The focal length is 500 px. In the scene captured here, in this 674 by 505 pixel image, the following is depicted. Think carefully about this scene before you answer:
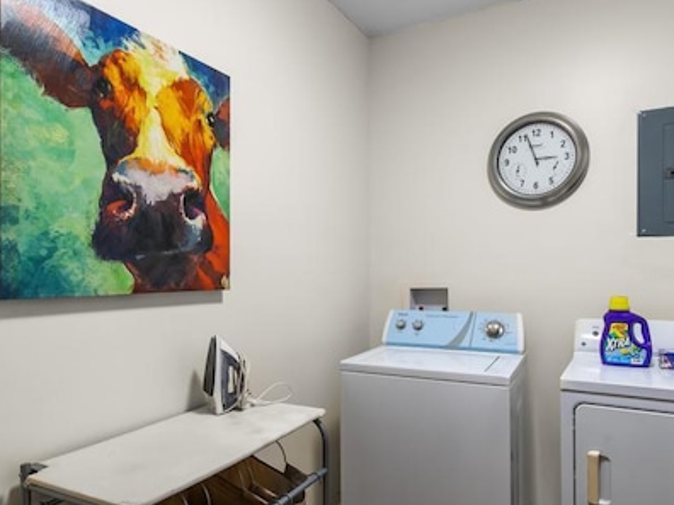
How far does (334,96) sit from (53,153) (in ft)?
5.20

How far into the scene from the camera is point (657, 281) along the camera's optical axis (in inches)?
85.3

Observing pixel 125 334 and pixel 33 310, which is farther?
pixel 125 334

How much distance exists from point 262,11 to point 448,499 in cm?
201

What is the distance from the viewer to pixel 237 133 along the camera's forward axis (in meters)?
1.88

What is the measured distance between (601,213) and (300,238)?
1358 millimetres

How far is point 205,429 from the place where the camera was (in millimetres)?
1381

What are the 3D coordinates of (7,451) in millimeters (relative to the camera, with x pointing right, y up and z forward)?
(-751, -455, 1095)

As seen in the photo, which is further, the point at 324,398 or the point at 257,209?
the point at 324,398

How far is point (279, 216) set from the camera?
2.09m

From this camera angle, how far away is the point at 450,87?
2.66 metres

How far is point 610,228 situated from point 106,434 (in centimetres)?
216

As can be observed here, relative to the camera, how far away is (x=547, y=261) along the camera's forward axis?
2388 mm

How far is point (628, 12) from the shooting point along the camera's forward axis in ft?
7.51

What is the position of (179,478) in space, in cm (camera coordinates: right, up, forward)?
(-34, -49, 104)

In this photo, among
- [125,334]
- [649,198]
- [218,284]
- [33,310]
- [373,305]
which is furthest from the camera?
[373,305]

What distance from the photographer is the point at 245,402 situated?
1.59m

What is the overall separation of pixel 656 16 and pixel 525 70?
1.76 feet

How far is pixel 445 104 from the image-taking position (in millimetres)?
2666

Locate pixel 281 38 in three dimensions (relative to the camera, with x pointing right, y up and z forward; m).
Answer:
(-0.23, 0.88, 2.14)

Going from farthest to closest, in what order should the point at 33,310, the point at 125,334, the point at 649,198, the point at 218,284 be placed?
the point at 649,198 > the point at 218,284 > the point at 125,334 > the point at 33,310

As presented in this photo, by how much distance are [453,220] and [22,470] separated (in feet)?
6.95

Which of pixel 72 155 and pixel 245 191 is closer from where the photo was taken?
pixel 72 155
